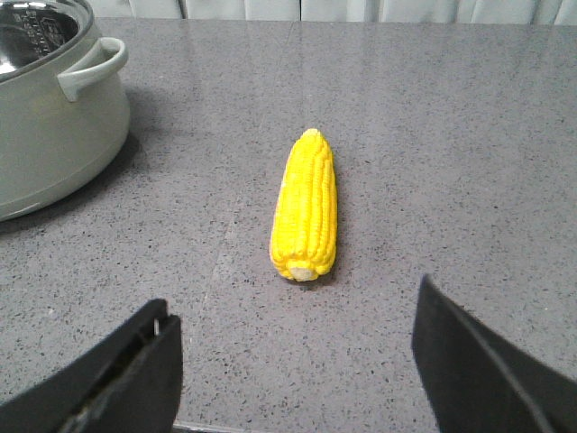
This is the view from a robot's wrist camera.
> what is distance of point (327, 152) to the camera
Reply in plain English.
The camera is 0.413 m from point (327, 152).
> What's nearer the camera in this picture, point (499, 23) or point (453, 297)? Reply in plain English.
Going with point (453, 297).
> How much extra distance from the camera does point (251, 38) have compared with point (225, 204)? Reply in plain English.
Roughly 0.266 m.
> If I'm looking through this camera, how far away is point (306, 230)? Reply in plain English.
Close to 0.330 m.
> In this photo, does point (145, 23) lie less than 1.5 m from the point the shot was taken from? (yes/no)
yes
> Work out how far point (306, 230) is from point (499, 23). Reply in plain English.
Straight line: 0.567 m.
> Checking: how far is point (327, 152) from point (145, 23)? Reply in plain English.
Estimated: 0.499 m.
